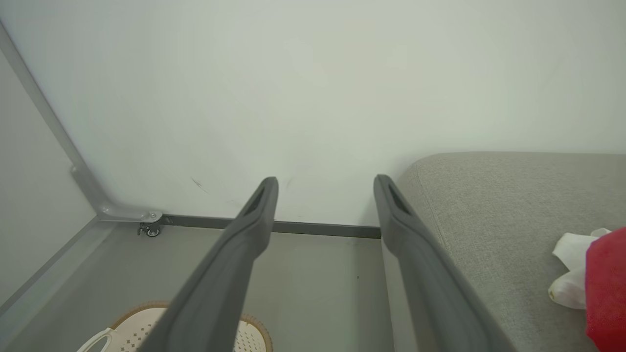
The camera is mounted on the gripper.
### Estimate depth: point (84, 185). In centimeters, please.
approx. 66.5 centimeters

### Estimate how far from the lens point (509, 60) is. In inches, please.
approx. 15.3 inches

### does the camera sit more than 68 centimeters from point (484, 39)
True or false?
false

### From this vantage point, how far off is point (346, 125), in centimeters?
approx. 50.3 centimeters

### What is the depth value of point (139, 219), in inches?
approx. 28.0 inches

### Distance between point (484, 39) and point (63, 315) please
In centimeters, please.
approx. 105.8 centimeters

